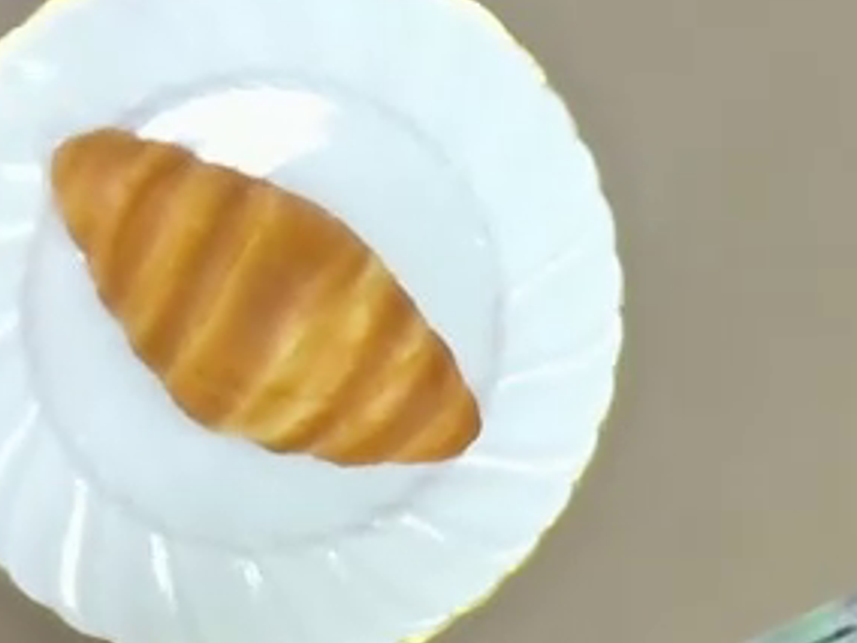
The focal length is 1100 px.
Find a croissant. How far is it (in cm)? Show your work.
Pixel: (270, 321)
Edges: (113, 130), (385, 461)
Apparent size = √((385 - 113)² + (461 - 130)²) = 428 px
Actual size ≈ 12.4 cm
Distance from the camera = focal length × actual size / apparent size = 1100 × 12.4 / 428 = 31.9 cm
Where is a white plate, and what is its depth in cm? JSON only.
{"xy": [312, 64], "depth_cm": 32.1}
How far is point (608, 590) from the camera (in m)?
0.370
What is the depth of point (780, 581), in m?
0.386
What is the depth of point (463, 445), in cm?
32.9
